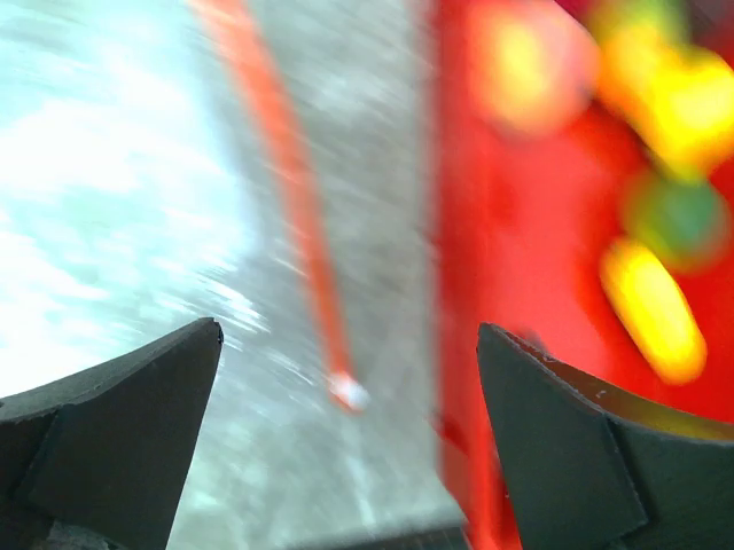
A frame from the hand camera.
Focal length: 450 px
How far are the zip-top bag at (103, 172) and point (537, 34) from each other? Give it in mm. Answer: approximately 260 millimetres
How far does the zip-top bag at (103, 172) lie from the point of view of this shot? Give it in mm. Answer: approximately 248 millimetres
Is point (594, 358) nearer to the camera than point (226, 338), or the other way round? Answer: point (226, 338)
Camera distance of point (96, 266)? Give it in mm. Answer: approximately 252 millimetres
